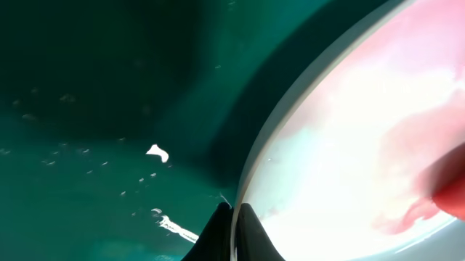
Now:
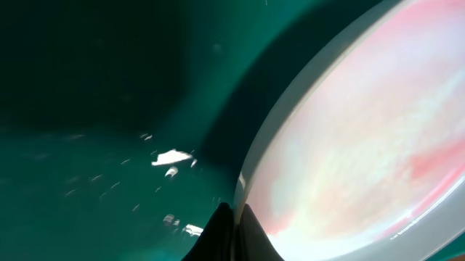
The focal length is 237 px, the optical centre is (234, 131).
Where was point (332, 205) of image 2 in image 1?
[346, 218]
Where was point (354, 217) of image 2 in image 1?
[364, 233]
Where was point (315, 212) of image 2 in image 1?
[329, 223]
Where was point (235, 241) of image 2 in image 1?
on the gripper
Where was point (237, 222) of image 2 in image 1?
on the gripper
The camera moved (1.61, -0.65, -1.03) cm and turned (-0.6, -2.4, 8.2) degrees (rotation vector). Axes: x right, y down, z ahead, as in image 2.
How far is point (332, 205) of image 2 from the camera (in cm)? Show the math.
Same point in image 1: (346, 218)
Lens distortion: small
Without the rotation = (346, 218) rotated by (0.6, 2.4, -8.2) degrees = (369, 199)
Shift in x = 369 - 332 = 37 px
Pixels from centre = 369 - 234 = 135 px
Depth = (focal length × move right - pixels from centre × move ahead) / shift = (237 × 1.61 - 135 × (-1.03)) / 37 = (381.57 - (-139.05)) / 37 = 520.62 / 37 = 14.1 cm
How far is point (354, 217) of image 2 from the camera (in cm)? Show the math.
Same point in image 1: (364, 233)
Lens distortion: small
Without the rotation = (364, 233) rotated by (0.6, 2.4, -8.2) degrees = (390, 212)
Shift in x = 390 - 354 = 36 px
Pixels from centre = 390 - 234 = 156 px
Depth = (focal length × move right - pixels from centre × move ahead) / shift = (237 × 1.61 - 156 × (-1.03)) / 36 = (381.57 - (-160.68)) / 36 = 542.25 / 36 = 15.1 cm
